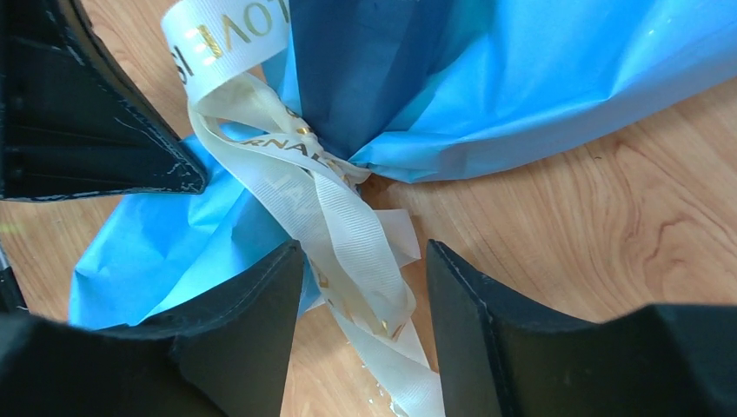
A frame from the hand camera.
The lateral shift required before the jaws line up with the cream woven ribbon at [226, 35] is 0.038 meters left.
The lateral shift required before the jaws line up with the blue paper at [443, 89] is 0.038 meters right.
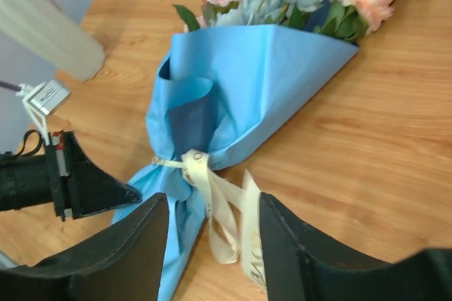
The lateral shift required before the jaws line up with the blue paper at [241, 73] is 0.037 meters right.
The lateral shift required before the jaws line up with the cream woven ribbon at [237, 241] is 0.034 meters right.
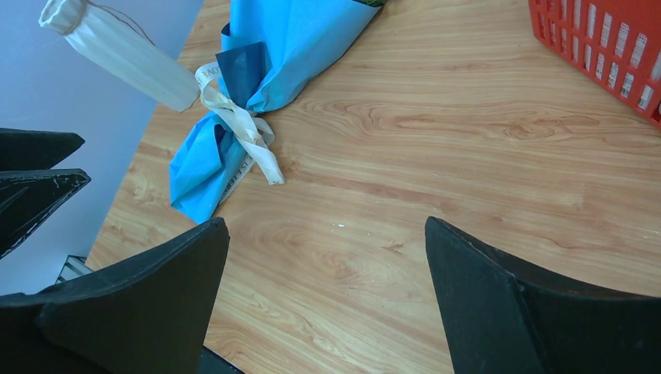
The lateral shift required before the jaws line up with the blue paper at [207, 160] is 0.171 meters left.
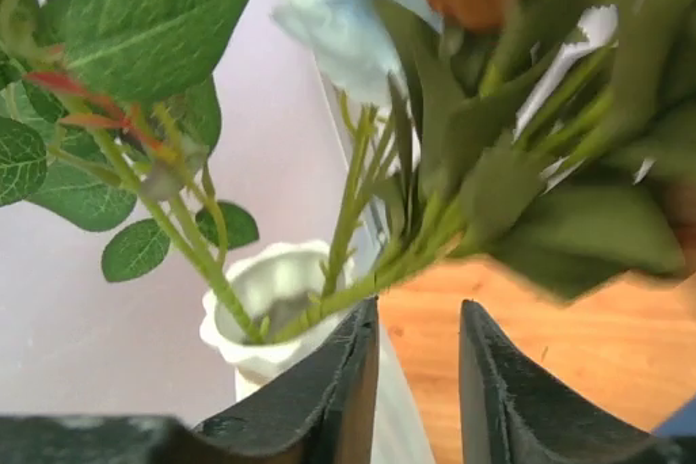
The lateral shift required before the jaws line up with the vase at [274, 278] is 0.068 meters left.
